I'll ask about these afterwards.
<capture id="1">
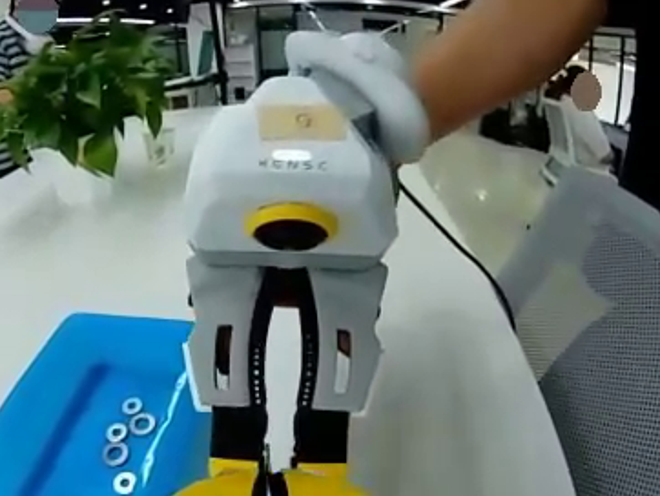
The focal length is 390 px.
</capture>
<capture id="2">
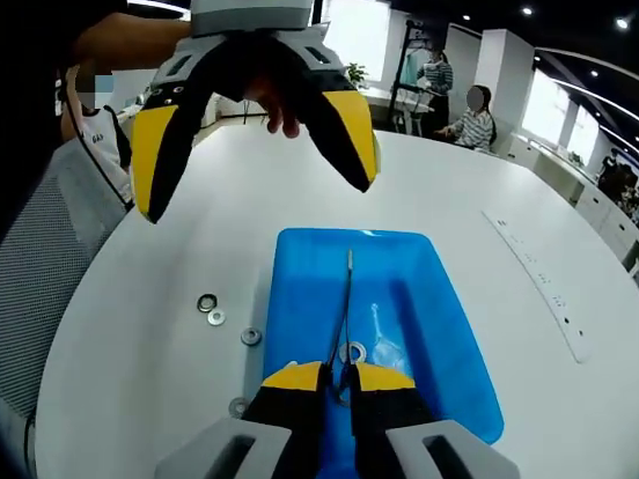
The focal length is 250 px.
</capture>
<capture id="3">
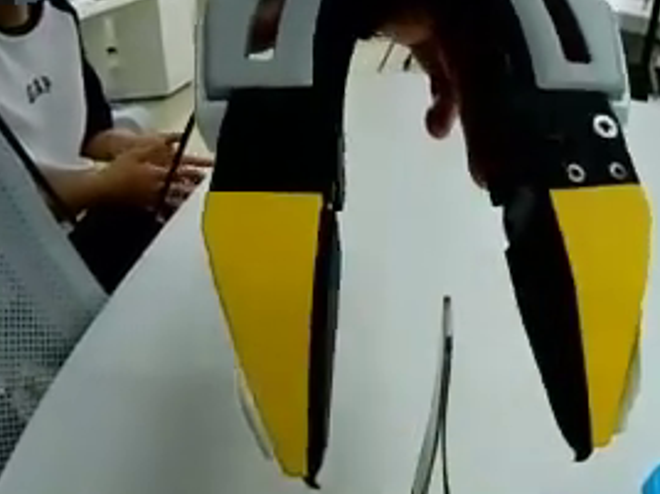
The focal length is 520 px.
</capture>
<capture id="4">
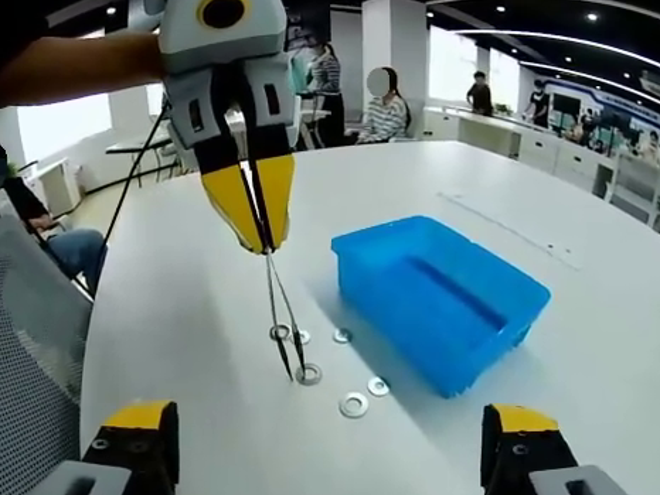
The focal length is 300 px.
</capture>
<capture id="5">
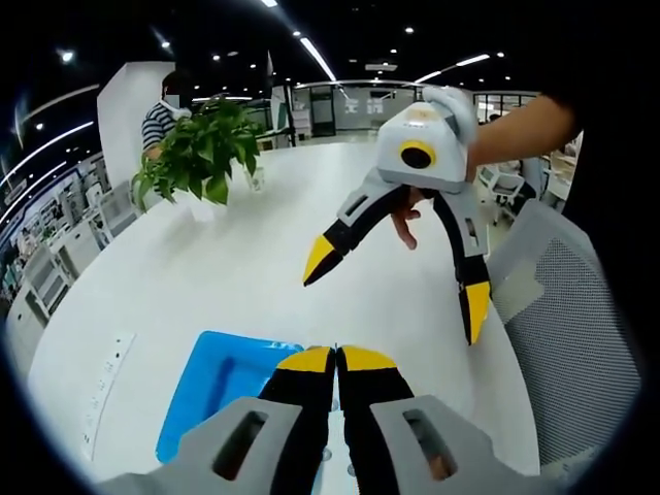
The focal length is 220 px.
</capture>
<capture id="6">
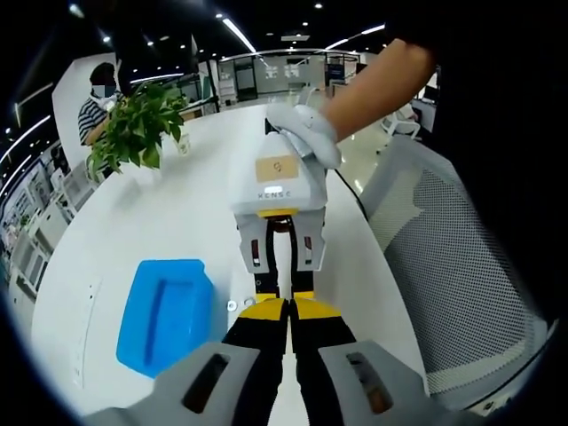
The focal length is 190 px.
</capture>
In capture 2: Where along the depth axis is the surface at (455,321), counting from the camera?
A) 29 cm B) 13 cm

B

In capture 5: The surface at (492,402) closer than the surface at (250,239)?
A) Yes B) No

A

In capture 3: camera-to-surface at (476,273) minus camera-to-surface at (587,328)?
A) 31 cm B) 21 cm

B

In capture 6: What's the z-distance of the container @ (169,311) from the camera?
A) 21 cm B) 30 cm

A

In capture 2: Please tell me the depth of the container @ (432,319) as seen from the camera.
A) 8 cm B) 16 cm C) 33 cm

B

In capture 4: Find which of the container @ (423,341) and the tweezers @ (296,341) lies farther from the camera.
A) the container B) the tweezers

B

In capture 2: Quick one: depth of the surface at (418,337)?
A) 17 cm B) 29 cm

A

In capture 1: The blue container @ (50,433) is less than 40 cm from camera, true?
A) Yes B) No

A

